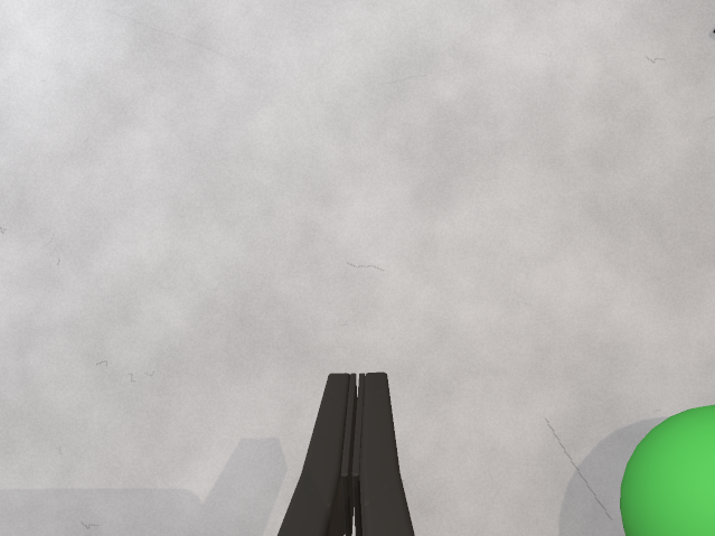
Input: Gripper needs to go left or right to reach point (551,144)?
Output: right
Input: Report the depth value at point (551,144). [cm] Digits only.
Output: 21.8
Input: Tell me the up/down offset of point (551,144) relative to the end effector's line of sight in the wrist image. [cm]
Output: up by 3.0
